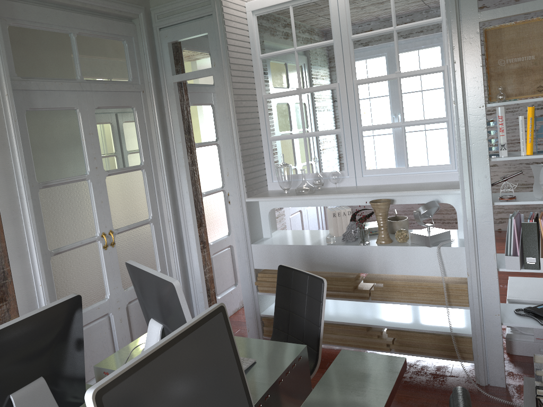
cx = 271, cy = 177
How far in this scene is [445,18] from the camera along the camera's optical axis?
9.71ft

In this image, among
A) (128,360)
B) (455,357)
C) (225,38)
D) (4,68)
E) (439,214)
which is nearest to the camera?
(128,360)

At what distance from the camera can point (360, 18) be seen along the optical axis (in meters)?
3.23

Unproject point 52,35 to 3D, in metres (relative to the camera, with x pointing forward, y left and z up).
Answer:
(2.91, 1.36, 0.88)

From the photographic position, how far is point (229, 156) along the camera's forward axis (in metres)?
3.47

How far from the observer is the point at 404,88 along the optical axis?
3.16 meters

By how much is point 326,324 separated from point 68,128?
7.14 ft

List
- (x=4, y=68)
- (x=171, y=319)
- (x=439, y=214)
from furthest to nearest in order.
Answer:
(x=439, y=214) → (x=4, y=68) → (x=171, y=319)

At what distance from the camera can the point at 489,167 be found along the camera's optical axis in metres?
2.66

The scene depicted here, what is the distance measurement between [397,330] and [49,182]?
7.83ft

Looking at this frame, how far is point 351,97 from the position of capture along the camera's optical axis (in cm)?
331

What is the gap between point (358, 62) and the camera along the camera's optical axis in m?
3.28

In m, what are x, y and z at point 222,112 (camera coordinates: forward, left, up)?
(3.44, 0.36, 0.47)

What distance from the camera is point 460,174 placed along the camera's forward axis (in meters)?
2.74

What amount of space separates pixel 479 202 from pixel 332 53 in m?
1.44

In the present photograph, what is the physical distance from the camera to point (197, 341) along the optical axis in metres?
1.22

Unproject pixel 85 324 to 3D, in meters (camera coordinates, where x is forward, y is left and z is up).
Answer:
(2.98, 1.18, -0.93)

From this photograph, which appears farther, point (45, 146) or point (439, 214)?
point (439, 214)

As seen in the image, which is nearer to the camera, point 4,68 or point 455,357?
point 4,68

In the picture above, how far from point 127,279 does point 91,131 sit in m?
1.07

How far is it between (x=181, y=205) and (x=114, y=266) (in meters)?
0.74

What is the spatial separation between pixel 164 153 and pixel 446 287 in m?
2.21

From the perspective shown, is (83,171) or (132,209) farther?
(132,209)
